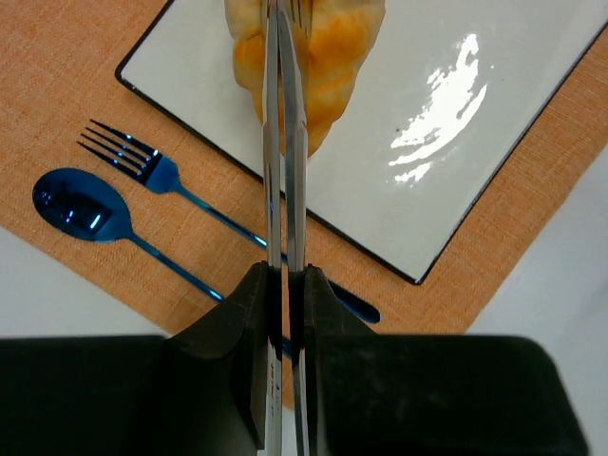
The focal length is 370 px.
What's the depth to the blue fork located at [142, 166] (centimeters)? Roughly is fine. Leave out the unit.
23

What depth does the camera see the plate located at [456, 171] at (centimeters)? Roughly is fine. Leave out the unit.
22

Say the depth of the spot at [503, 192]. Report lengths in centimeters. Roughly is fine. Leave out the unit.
23

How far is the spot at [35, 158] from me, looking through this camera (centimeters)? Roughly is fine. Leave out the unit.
23

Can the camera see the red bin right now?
No

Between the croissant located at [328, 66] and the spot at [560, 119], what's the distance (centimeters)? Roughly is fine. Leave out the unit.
17

